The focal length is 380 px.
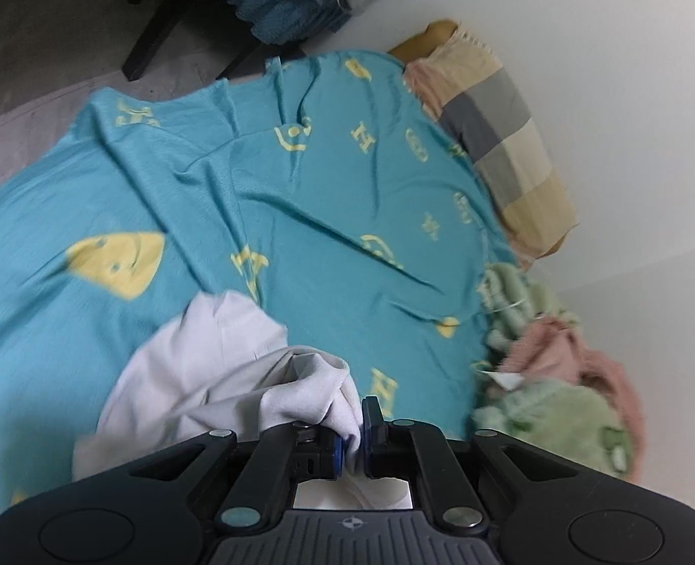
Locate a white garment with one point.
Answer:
(207,369)

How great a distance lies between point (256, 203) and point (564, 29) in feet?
3.82

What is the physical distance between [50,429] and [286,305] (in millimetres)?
218

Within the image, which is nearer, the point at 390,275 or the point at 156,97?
the point at 390,275

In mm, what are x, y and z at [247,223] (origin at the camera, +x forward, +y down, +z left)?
(320, -52, 86)

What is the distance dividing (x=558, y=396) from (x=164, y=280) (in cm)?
55.0

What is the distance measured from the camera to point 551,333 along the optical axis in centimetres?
66.8

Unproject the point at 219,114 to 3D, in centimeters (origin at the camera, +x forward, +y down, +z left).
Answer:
(34.8, -17.5, 13.1)

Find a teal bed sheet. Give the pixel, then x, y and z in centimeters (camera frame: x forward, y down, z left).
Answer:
(299, 191), at (38.3, -9.4, 4.9)

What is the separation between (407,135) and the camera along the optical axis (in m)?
0.69

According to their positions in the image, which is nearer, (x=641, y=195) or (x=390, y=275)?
(x=390, y=275)

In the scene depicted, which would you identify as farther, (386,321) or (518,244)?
(518,244)

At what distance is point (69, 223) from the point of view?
207mm

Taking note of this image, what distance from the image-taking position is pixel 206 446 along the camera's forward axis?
0.08m

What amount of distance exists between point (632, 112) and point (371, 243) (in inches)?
44.80

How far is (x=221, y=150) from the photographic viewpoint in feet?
0.99

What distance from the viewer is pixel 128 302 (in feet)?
0.71

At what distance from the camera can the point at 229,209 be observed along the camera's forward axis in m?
0.30

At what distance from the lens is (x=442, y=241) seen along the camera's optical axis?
650mm

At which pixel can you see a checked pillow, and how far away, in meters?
(507,151), 0.922 meters
